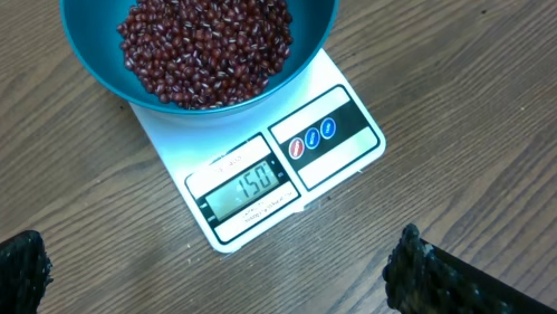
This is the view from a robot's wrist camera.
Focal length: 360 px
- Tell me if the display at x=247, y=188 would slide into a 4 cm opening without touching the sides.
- Yep.
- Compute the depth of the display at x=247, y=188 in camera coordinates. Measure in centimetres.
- 26.6 cm.
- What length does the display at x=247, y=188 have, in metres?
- 0.053 m.
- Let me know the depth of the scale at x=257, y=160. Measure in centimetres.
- 26.8 cm.
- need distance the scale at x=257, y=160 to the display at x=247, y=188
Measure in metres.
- 0.022 m.
